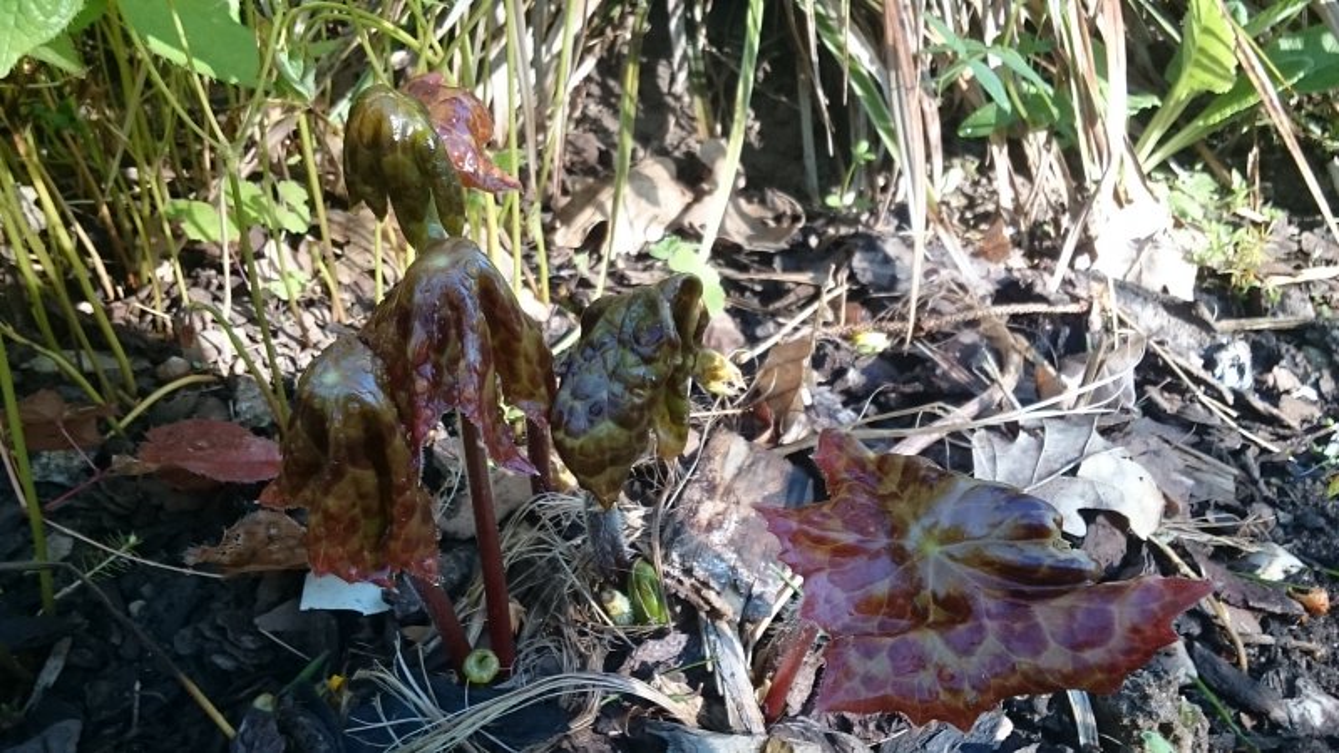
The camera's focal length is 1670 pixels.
Taking its longest dimension, the small twig at pixel column 963, row 318 measures about 0.12 meters.
Side to side, the width of the dried plant debris at pixel column 1087, row 464 is about 0.05 meters.
The distance of the small twig at pixel column 963, row 318 from the emerging mayapple shoot at pixel column 628, row 382 is about 0.30 meters.
